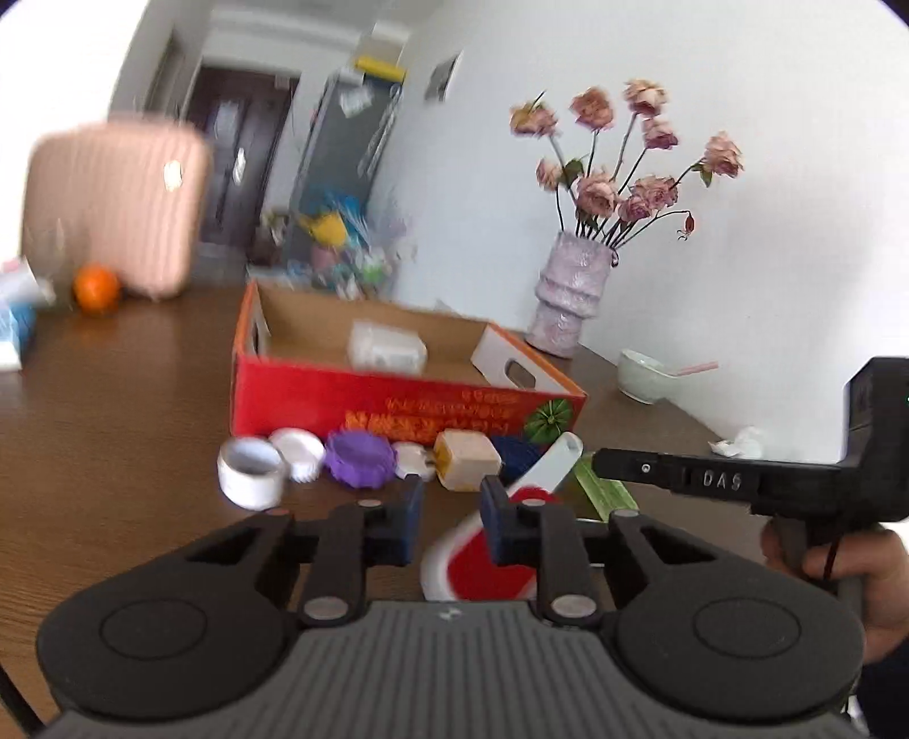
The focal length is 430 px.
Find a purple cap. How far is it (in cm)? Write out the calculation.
Position in the image: (361, 457)
Edges: (324, 458), (396, 460)
Span in the image = sqrt((396 - 324)^2 + (460 - 458)^2) = 72 px
True span: about 5.2 cm
Distance from the camera = focal length * true span / span in the image = 430 * 5.2 / 72 = 31.1 cm
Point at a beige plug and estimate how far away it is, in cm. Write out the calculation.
Position in the image: (466, 457)
Edges: (434, 461), (501, 461)
Span in the image = 501 - 434 = 67 px
True span: about 5.2 cm
Distance from the camera = focal length * true span / span in the image = 430 * 5.2 / 67 = 33.4 cm
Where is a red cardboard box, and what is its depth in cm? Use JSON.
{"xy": [397, 409], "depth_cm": 33.1}
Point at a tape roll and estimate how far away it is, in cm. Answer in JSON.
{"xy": [250, 472], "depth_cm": 24.8}
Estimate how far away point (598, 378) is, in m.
0.78
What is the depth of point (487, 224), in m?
1.50
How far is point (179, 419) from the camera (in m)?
0.29
